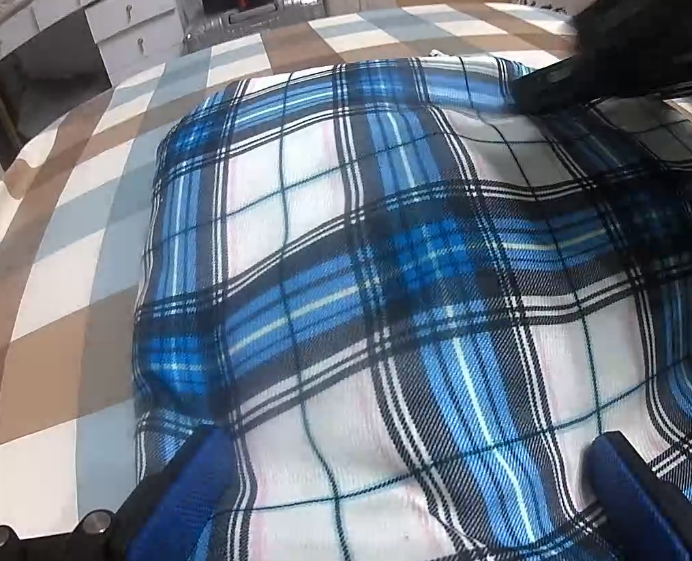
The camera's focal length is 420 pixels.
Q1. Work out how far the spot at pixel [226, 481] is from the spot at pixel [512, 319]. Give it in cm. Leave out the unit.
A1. 8.8

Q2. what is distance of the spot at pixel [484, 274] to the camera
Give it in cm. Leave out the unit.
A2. 10.9

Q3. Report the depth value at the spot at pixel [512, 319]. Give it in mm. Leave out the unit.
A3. 104

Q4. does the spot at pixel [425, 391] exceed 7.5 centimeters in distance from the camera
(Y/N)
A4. Y

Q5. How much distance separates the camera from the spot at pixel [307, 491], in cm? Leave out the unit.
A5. 9.7

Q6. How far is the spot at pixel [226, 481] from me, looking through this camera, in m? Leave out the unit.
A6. 0.100

